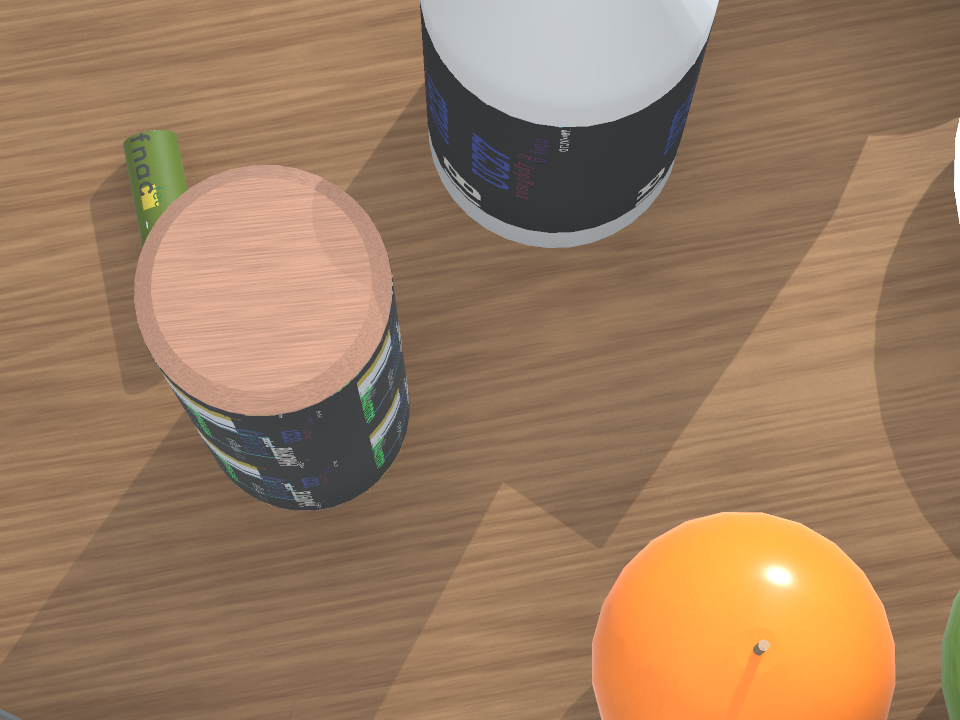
Operator: distance the can at 278,333 and pixel 414,83
In centimetres, please. Reply in plain English.
Robot: My estimate is 16.9 cm.
Operator: Which sits closer to the camera, the can at 278,333 or pixel 572,237, in this frame? Reply in plain English.
Robot: The nearer one is the can at 278,333.
Operator: Depth reading at pixel 45,647, in centimetres? Reply in plain English.
Robot: That's 59.7 cm.
Operator: So how far away from us is pixel 626,666 in this picture, in centimetres? Reply in plain English.
Robot: Estimated at 54.2 cm.
